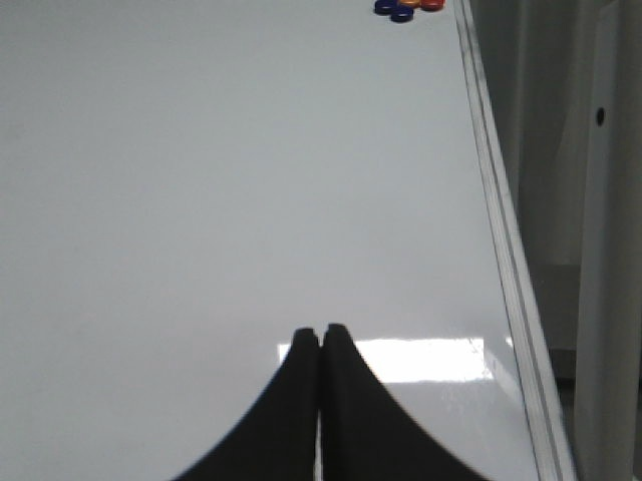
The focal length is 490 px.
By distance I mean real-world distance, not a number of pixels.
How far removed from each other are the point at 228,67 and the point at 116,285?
0.856 feet

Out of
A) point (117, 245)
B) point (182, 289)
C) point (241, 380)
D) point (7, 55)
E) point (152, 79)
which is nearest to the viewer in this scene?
point (241, 380)

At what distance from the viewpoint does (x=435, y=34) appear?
0.526m

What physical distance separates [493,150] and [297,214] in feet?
0.586

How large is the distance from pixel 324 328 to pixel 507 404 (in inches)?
4.79

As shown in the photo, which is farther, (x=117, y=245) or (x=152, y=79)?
(x=152, y=79)

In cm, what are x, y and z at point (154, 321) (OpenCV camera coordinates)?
(-12.1, 6.5, 35.1)

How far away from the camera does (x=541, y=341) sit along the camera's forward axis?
1.042ft

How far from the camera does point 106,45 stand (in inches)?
21.79

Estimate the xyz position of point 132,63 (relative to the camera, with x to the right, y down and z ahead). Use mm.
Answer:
(-206, -178, 530)

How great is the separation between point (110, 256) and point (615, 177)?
1.138 ft

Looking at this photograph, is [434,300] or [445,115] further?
[445,115]

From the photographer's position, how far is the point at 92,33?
22.42 inches

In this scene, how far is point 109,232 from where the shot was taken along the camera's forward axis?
1.331 ft

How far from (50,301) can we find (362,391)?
0.358 meters

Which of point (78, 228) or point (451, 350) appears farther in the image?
point (78, 228)

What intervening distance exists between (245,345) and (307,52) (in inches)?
12.96

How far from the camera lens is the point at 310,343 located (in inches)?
4.03

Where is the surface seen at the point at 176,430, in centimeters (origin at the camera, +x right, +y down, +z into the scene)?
(-9.1, 12.3, 30.3)

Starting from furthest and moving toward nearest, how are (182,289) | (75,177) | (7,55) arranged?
(7,55), (75,177), (182,289)

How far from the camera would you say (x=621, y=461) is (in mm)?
237

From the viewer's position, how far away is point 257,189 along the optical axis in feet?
1.364

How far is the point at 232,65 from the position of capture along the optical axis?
0.518m
